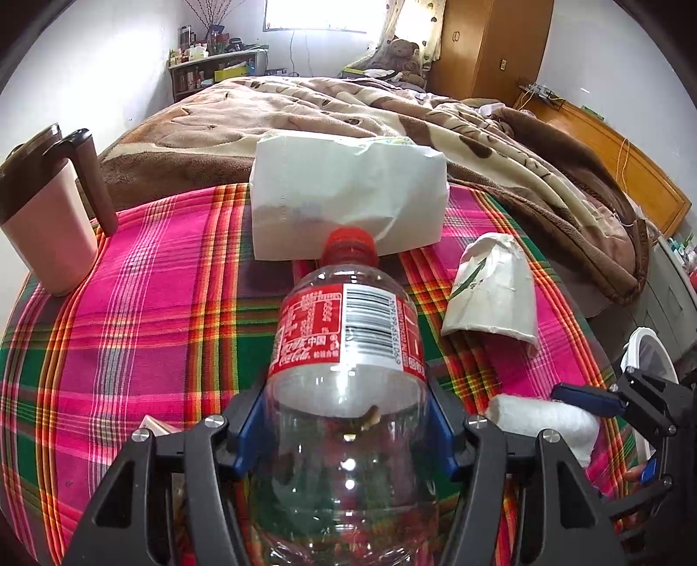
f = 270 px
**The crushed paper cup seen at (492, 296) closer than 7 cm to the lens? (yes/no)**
no

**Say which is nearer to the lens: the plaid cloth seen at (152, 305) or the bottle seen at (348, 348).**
That would be the bottle.

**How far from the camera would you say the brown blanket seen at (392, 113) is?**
56.2 cm or so.

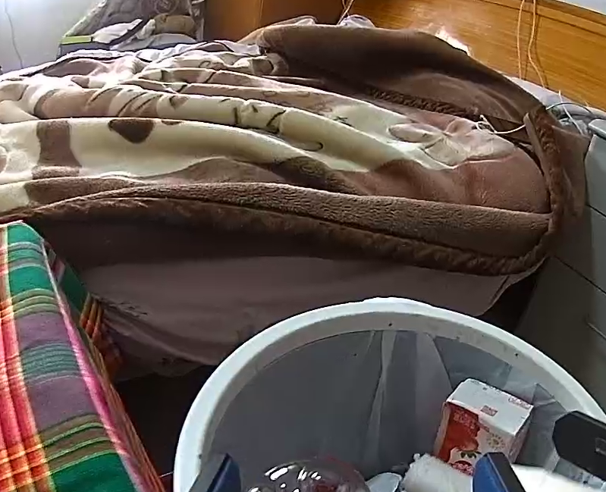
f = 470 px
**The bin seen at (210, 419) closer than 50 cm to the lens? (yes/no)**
yes

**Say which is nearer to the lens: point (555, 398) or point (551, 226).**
That would be point (555, 398).

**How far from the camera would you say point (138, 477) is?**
18.9 cm or so.

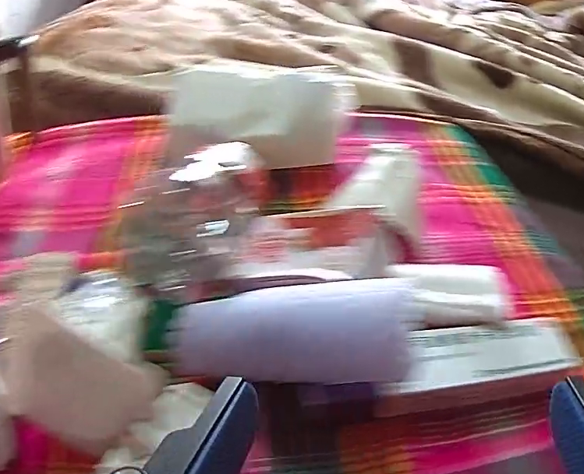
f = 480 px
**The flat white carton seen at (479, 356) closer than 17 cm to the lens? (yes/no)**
no

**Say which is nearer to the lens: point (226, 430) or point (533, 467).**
That would be point (226, 430).

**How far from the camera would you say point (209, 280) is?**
22.7 cm or so.

